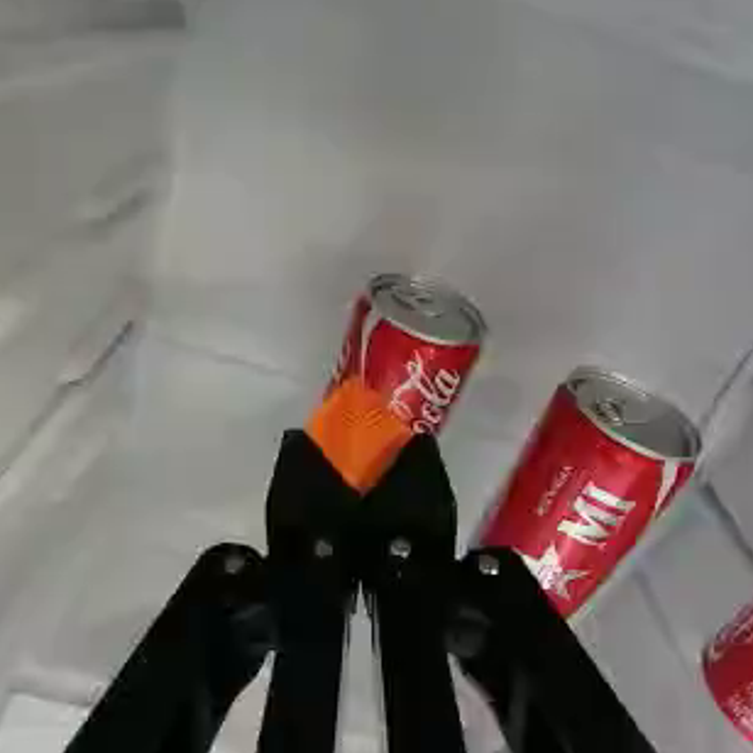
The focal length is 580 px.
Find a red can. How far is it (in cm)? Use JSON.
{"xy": [416, 336], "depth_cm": 22.8}
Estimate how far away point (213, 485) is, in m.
0.405
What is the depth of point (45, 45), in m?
0.174
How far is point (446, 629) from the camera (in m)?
0.114
